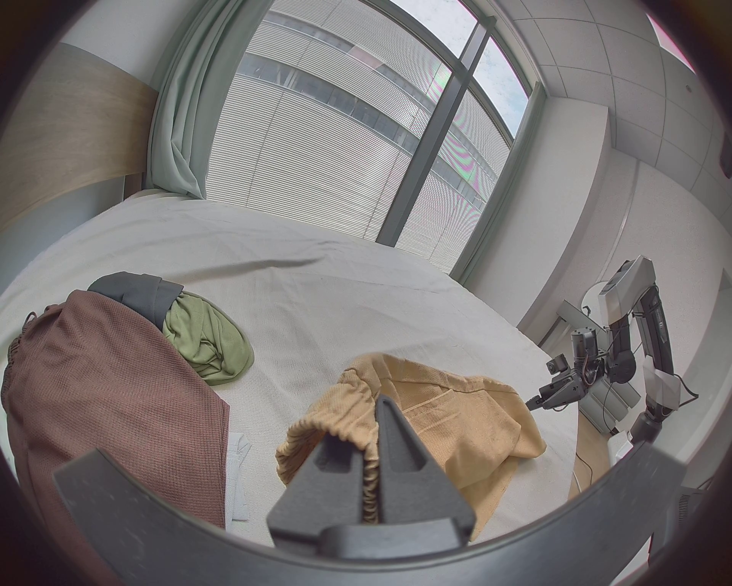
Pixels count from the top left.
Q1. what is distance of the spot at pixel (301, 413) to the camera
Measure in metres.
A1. 0.206

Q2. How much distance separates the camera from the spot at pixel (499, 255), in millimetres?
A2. 1771

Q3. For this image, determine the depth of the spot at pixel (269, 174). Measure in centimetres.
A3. 91.5

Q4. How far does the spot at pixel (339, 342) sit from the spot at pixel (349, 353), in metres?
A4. 0.029

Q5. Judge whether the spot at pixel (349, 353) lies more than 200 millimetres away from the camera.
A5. yes

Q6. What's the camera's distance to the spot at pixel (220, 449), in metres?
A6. 0.121

